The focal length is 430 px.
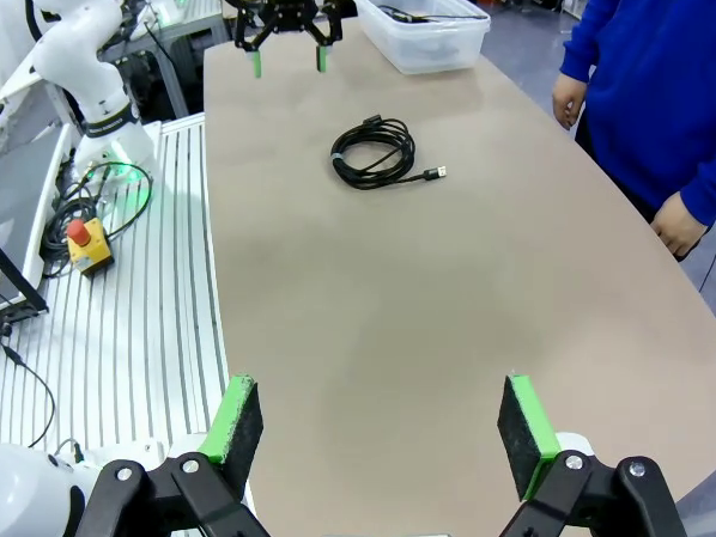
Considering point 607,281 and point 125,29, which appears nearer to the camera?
point 607,281

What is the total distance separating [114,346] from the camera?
2.052ft

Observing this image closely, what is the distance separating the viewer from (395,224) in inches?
21.67

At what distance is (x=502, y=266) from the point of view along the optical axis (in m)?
0.50

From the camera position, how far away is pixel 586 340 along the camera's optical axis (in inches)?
17.04

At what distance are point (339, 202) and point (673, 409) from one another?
19.48 inches

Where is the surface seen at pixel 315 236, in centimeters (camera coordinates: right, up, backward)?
(-5.4, 4.1, -54.4)

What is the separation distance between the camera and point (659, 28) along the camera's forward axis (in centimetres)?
50.0

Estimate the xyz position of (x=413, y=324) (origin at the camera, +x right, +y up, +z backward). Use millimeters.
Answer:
(60, -61, -459)

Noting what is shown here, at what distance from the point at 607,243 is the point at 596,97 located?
391 mm

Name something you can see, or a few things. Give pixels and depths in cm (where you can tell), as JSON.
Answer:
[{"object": "cable", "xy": [352, 166]}, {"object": "clear bin", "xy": [440, 50]}, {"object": "yellow stop button", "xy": [80, 240], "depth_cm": 66.9}]

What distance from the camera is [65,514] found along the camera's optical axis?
0.956 ft

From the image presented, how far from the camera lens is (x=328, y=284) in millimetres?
499

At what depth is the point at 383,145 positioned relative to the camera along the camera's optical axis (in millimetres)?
653

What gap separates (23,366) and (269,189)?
56.3 cm

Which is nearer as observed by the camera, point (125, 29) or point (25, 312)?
point (25, 312)

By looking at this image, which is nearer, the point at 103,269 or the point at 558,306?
the point at 558,306

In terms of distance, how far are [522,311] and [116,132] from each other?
2.864 feet
